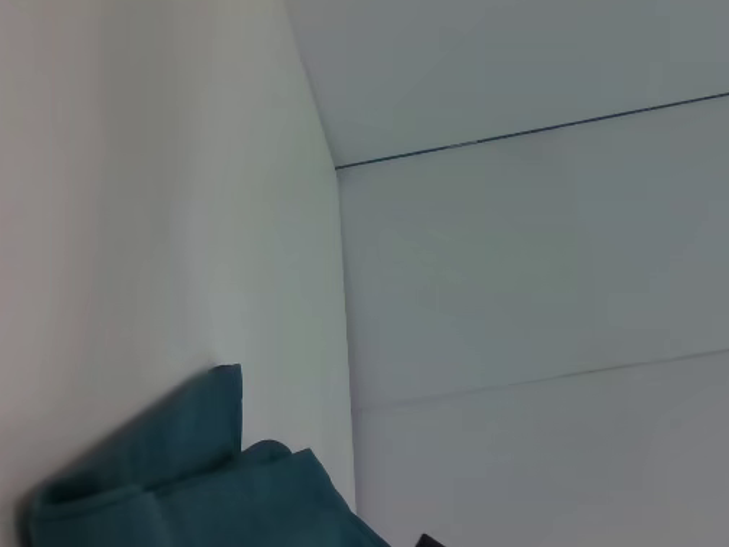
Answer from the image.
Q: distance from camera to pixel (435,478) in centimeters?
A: Around 93.9 centimeters.
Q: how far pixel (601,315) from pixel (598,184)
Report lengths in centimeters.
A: Around 19.5 centimeters.
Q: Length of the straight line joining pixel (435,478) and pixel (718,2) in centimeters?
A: Around 64.4 centimeters.
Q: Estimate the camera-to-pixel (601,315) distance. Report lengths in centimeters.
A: Around 100.9 centimeters.
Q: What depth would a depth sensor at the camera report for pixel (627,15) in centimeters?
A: Around 104.2 centimeters.
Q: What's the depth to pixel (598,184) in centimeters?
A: Around 111.5 centimeters.
